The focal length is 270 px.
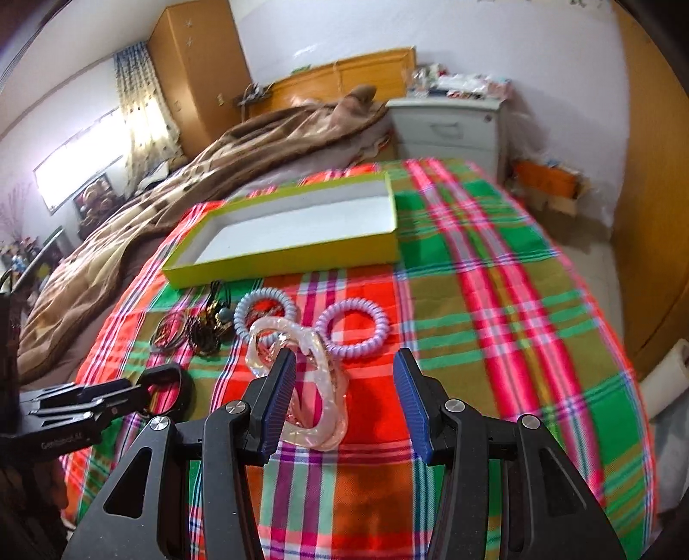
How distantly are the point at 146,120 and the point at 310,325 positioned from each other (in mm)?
2823

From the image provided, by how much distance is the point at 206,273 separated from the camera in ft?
0.870

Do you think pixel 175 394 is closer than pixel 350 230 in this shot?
Yes

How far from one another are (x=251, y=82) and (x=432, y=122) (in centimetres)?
182.0

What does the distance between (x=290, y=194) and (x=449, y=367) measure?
30.5 centimetres

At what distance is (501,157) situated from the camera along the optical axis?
713mm

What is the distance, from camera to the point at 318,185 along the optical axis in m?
0.343

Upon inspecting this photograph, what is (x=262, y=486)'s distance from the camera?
11.8 centimetres

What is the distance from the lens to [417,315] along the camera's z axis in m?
0.189

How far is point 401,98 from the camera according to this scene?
767 millimetres

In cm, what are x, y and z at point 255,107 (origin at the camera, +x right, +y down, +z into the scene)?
(-70.6, -147.5, 169.1)

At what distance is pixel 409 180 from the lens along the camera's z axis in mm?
360

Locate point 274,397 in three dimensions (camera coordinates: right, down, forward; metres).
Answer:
(-0.023, 0.037, 0.084)

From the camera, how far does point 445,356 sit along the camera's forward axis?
0.161m

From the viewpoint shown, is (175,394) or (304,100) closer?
(175,394)

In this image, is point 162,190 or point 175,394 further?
point 162,190

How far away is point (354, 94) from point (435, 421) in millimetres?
1110
